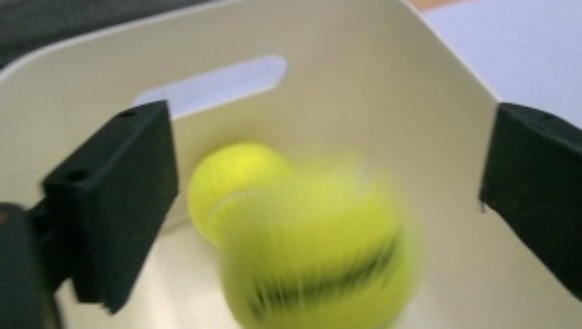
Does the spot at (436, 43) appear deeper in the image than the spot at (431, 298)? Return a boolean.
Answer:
False
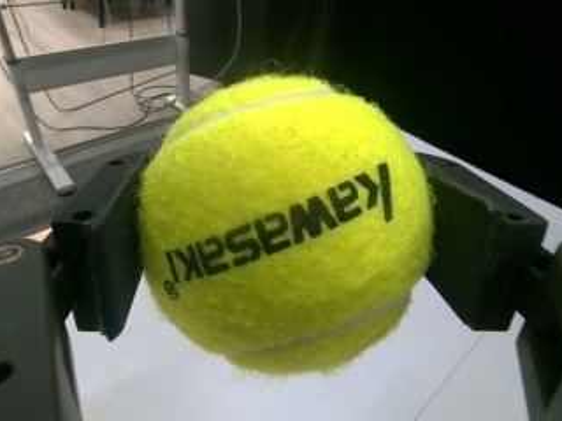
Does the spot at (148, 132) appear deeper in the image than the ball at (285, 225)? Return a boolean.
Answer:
True
